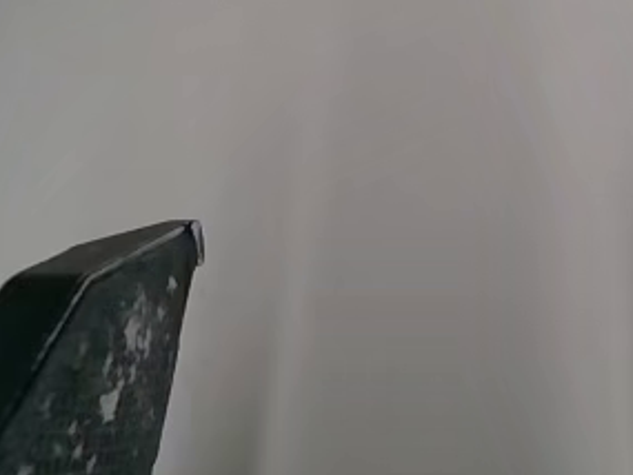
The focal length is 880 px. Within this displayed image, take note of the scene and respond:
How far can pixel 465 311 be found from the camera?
16.5 centimetres

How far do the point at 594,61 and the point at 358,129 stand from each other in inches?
2.10

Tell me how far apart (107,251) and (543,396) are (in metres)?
0.093

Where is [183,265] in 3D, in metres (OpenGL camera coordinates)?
(-0.014, -0.003, -0.101)

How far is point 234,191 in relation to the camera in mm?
187

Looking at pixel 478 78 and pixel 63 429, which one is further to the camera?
pixel 478 78

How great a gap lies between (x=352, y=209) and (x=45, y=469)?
0.383 feet

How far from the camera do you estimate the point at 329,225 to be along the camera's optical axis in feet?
0.589

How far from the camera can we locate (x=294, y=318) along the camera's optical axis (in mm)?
172

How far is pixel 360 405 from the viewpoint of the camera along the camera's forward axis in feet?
0.531

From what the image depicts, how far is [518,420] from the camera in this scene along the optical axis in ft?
0.504

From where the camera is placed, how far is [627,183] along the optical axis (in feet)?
0.550

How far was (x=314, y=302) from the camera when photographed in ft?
0.566

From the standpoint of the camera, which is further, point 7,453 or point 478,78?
point 478,78

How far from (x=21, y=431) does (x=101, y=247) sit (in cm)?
3.0

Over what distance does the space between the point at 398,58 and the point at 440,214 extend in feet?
0.135

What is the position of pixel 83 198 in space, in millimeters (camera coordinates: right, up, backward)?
(-48, 9, -194)

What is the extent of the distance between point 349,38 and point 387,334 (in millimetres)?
73

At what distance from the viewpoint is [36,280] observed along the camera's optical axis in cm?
7.9

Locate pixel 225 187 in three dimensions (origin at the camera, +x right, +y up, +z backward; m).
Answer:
(-0.018, 0.011, -0.188)

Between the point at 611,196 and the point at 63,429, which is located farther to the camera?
the point at 611,196
